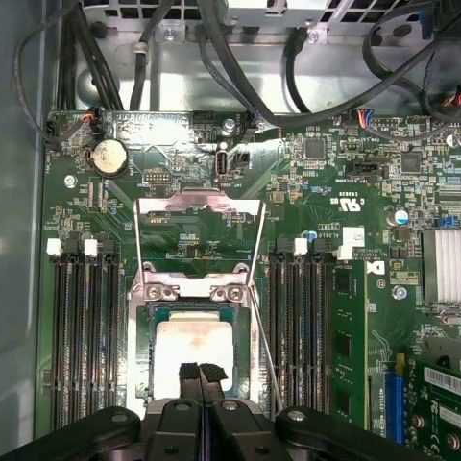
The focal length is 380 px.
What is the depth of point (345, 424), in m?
0.099
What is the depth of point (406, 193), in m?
0.227
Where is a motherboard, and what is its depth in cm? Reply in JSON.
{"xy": [194, 225], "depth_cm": 22.6}
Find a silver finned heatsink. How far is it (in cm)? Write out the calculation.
Position in the image: (454, 254)
Edge pixels: (454, 230), (454, 303)
Size in the image = 303 - 230 = 73 px
True size ≈ 4.2 cm
Distance from the camera = focal length · true size / size in the image = 380 · 4.2 / 73 = 21.9 cm
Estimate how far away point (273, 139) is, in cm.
23.0
